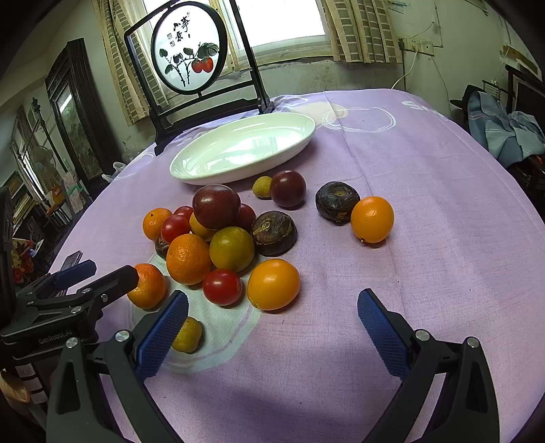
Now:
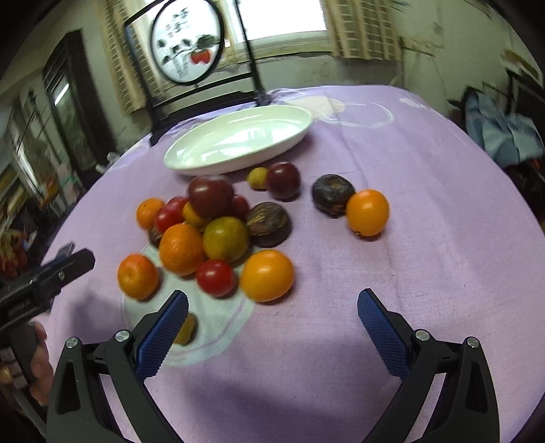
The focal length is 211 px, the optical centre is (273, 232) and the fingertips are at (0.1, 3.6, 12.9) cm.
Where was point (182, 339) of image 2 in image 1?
[189, 347]
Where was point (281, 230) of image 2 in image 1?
[287, 239]
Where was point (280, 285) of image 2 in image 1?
[286, 293]
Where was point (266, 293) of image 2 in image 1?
[273, 302]
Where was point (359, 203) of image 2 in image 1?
[363, 211]
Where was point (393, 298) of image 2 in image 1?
[398, 305]
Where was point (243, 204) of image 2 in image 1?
[249, 213]
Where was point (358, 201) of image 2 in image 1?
[362, 209]
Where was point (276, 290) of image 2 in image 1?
[282, 299]
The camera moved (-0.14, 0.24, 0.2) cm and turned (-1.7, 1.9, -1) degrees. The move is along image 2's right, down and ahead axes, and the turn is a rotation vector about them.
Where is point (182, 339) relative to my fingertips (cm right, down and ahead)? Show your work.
Match in image 1: (189, 347)
Lens distortion: too large to triangulate
Depth ≈ 12.9 cm
Right of the camera ≈ -6.7 cm
Down from the camera ≈ 7.9 cm
Offset = (right, down, depth) - fingertips = (-6.7, 7.9, 12.9) - (0.1, 3.6, 12.9) = (-6.8, 4.3, 0.0) cm
Between the fingers? no
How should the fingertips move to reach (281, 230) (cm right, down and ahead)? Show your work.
Match in image 1: (287, 239)
Lens distortion: small
Corrected for the turn = (287, 239) rotated by (1.7, -1.9, 1) degrees = (280, 233)
Disparity in y = 233 - 230 = 3 px, too small to triangulate
Depth ≈ 17.5 cm
Right of the camera = (x - centre x) · depth / focal length = (281 - 273) · 17.5 / 211 = 0.7 cm
Down from the camera = (y - centre y) · depth / focal length = (230 - 232) · 17.5 / 211 = -0.2 cm
Offset = (right, down, depth) - fingertips = (0.7, -0.2, 17.5) - (0.1, 3.6, 12.9) = (0.6, -3.8, 4.6) cm
Between the fingers? no
